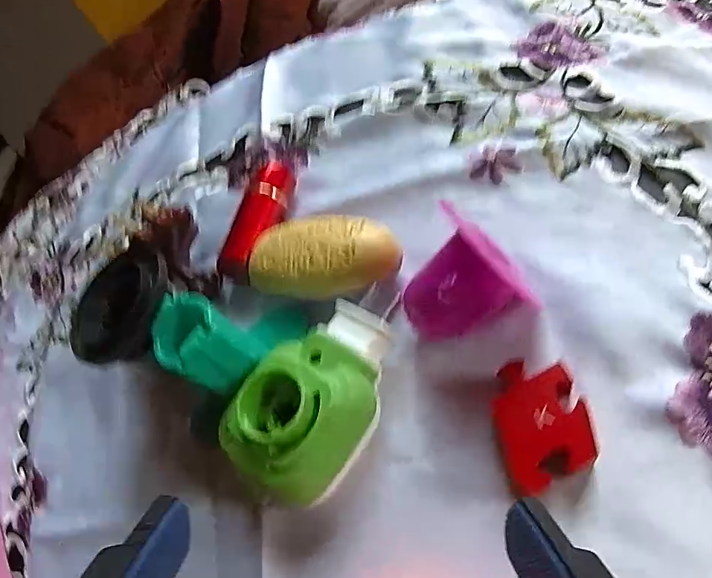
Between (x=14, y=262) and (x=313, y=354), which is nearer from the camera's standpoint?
(x=313, y=354)

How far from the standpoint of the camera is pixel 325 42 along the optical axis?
35.0 centimetres

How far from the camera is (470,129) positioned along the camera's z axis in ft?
0.78

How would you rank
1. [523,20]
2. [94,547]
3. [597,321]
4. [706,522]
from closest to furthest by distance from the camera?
[706,522], [597,321], [94,547], [523,20]

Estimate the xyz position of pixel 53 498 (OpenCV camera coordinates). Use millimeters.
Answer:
(-185, 118, 211)

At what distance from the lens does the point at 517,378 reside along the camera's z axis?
15.0 cm

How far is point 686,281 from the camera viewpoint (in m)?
0.15

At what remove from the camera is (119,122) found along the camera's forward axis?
1.803 ft

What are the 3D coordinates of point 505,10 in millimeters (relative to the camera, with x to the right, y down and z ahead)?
(112, -220, 291)

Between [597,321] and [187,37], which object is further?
[187,37]

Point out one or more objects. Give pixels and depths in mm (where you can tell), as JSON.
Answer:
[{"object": "black ring", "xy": [122, 312]}, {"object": "red tube", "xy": [255, 219], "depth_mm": 232}, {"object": "magenta funnel", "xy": [463, 289], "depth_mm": 156}, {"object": "red puzzle block", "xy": [543, 425], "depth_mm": 138}]

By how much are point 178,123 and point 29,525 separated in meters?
0.34

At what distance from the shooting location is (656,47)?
227 millimetres

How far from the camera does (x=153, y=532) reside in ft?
0.27

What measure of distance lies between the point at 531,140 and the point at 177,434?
233 mm

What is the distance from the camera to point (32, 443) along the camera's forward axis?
241mm

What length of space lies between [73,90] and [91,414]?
69.8 centimetres

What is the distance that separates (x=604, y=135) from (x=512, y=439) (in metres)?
0.17
